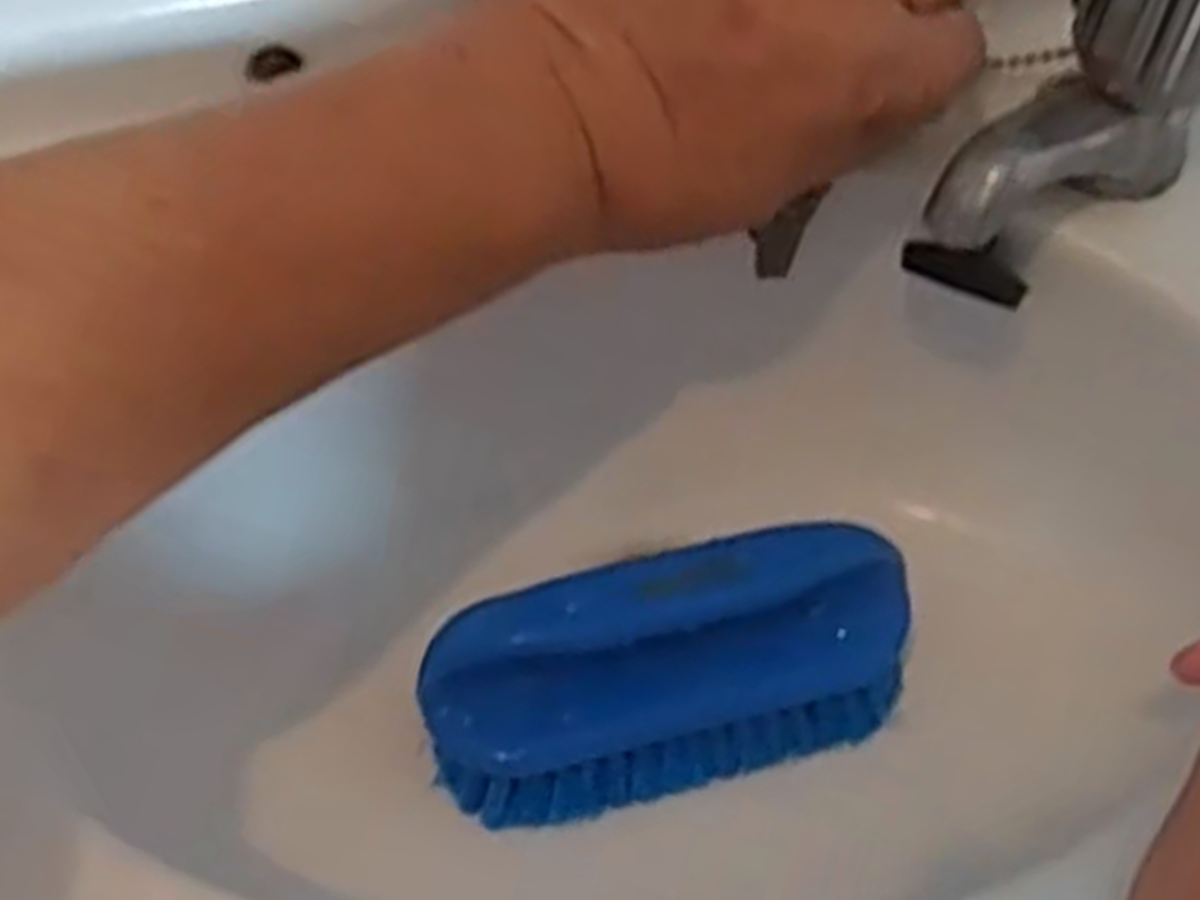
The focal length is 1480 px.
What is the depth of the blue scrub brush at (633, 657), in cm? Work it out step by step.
Edges: (424, 732), (912, 610)
Physical size across the view: about 14.6 cm
Size in the image = sqrt((912 - 424)^2 + (732 - 610)^2) = 503 px
Distance = focal length * physical size / size in the image = 1480 * 14.6 / 503 = 43.0 cm
